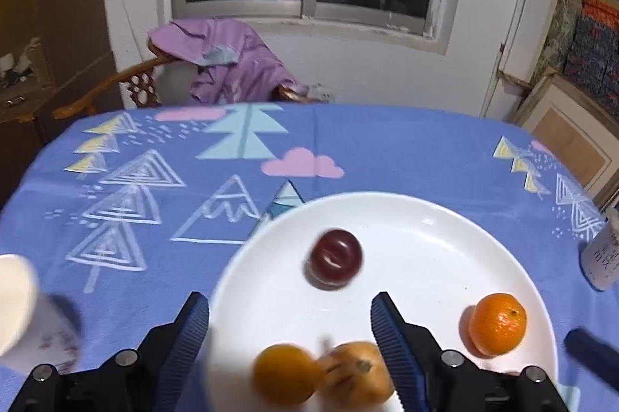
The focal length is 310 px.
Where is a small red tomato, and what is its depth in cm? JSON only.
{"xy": [336, 256], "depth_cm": 20.3}
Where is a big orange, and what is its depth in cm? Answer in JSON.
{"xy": [497, 326], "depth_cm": 16.5}
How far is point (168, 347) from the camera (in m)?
0.081
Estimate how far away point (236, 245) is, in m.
0.258
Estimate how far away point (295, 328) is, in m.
0.202
